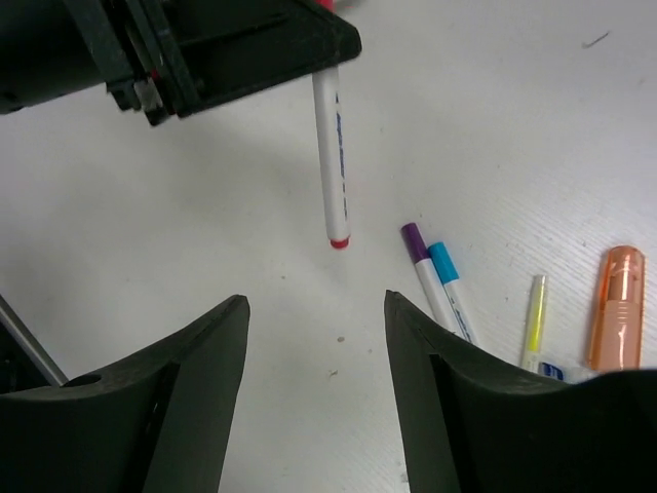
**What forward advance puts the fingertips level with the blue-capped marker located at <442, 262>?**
Approximately 102 millimetres

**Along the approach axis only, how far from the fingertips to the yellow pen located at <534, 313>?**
Approximately 62 millimetres

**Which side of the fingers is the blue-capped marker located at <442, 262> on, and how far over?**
Right 88 millimetres

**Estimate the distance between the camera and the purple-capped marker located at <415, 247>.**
Approximately 306 millimetres

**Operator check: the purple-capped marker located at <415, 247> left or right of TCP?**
Right

